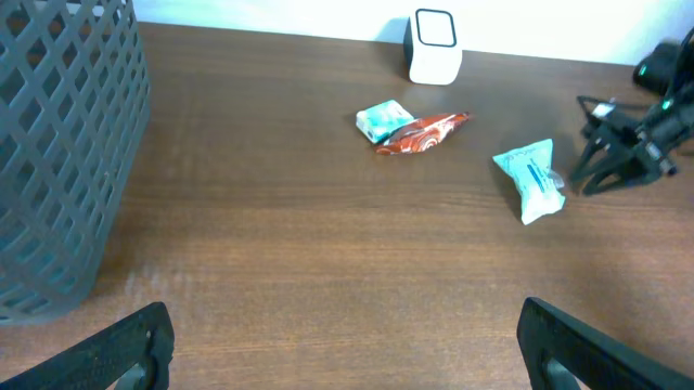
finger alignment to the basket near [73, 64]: 21.9 centimeters left and 4.4 centimeters up
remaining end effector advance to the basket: 22.4 centimeters
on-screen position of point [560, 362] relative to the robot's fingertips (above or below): below
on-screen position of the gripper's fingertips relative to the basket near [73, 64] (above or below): below
